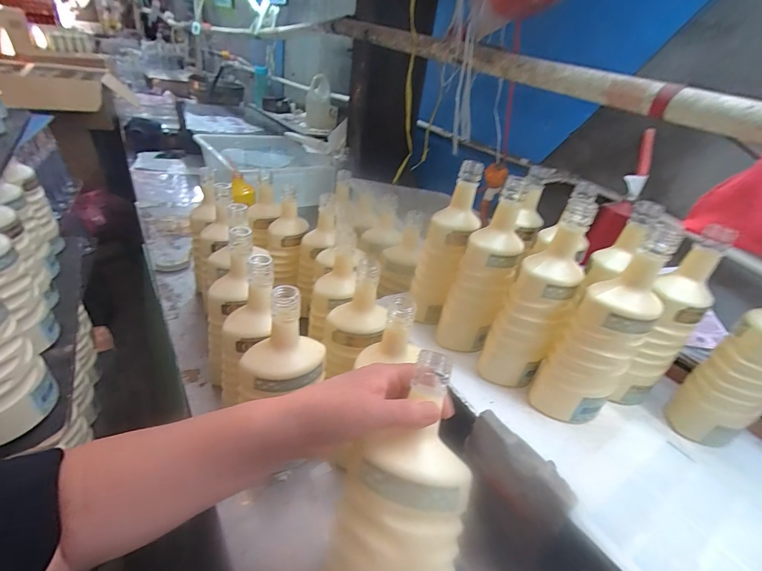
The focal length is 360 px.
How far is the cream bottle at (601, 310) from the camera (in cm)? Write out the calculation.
Edge pixels: (674, 220), (552, 419)
Actual size: about 27.7 cm
Apparent size = sqrt((674 - 552)^2 + (419 - 220)^2) = 233 px
Distance = focal length * actual size / apparent size = 360 * 27.7 / 233 = 42.8 cm
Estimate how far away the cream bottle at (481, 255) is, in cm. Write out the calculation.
Edge pixels: (520, 176), (455, 351)
Actual size: about 27.1 cm
Apparent size = sqrt((520 - 455)^2 + (351 - 176)^2) = 187 px
Distance = focal length * actual size / apparent size = 360 * 27.1 / 187 = 52.2 cm
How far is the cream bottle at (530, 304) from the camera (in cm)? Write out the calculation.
Edge pixels: (590, 198), (502, 386)
Actual size: about 27.3 cm
Apparent size = sqrt((590 - 502)^2 + (386 - 198)^2) = 208 px
Distance = focal length * actual size / apparent size = 360 * 27.3 / 208 = 47.2 cm
